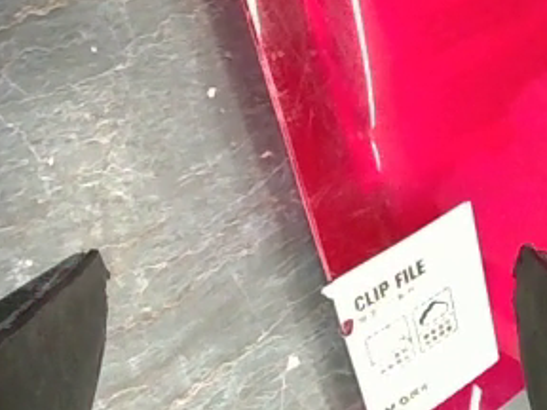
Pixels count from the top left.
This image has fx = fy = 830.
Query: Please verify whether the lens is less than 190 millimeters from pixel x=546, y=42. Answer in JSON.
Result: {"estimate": false}
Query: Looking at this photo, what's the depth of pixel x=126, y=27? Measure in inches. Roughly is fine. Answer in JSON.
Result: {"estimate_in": 8}
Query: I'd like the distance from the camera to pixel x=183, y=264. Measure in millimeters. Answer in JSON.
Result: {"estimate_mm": 234}
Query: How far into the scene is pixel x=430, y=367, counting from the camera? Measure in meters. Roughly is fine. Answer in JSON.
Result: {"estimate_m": 0.27}
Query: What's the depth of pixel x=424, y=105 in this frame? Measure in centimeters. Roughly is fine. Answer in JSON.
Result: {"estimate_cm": 24}
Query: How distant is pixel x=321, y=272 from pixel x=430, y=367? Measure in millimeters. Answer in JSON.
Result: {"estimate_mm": 52}
